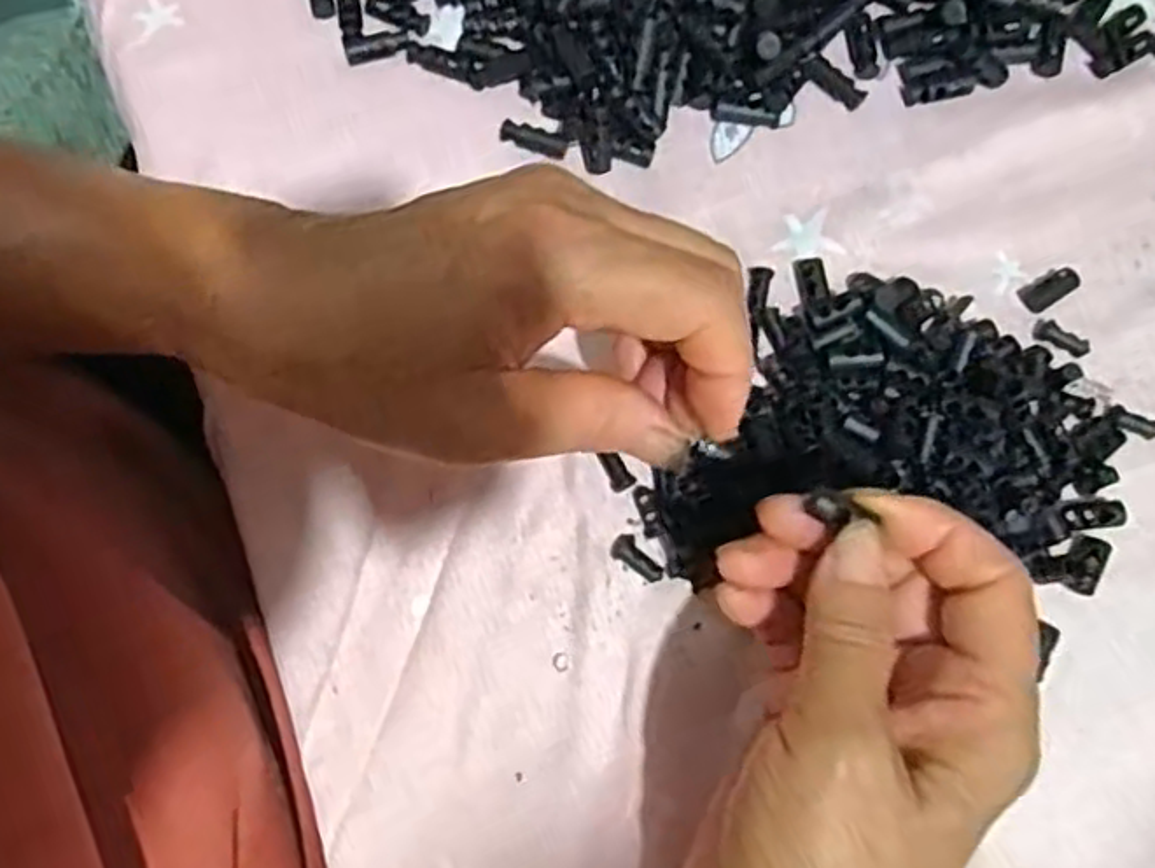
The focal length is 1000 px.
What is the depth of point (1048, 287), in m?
0.351
